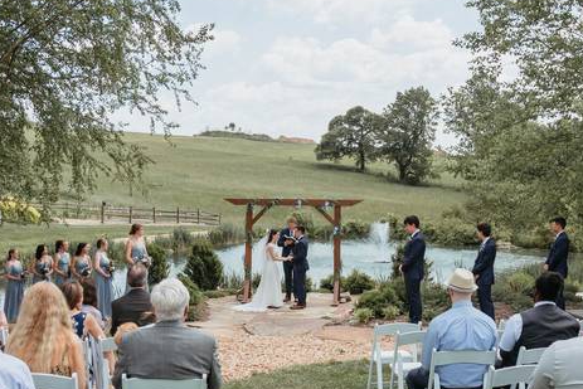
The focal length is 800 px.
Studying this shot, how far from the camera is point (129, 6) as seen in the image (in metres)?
13.2

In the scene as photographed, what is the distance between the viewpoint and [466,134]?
930 inches

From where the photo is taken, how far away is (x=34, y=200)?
13904mm

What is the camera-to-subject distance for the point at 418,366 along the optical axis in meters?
7.07

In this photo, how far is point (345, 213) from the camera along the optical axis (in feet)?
180

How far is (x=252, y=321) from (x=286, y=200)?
11.8ft

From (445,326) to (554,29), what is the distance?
13068 millimetres

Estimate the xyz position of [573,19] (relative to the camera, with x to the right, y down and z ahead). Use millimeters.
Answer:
(6064, -3743, 17512)

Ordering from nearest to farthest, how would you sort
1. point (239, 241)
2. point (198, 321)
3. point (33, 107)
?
point (33, 107) < point (198, 321) < point (239, 241)

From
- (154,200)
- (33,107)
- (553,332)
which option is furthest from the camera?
(154,200)

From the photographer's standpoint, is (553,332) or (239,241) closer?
(553,332)

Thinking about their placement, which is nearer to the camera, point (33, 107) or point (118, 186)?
point (33, 107)

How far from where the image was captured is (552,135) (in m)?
17.2

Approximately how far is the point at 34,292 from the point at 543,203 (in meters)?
14.2

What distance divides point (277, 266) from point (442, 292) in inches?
142

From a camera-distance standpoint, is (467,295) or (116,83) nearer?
(467,295)

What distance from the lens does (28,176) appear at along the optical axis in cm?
1372

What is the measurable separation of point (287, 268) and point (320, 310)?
4.88ft

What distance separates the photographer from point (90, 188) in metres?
14.2

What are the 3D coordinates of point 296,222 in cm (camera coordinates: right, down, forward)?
(11, 64, 1807)

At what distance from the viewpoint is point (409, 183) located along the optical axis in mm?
79686

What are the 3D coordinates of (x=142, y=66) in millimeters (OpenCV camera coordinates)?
(-2574, -2210, 14081)

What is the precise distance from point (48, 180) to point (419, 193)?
60090 mm
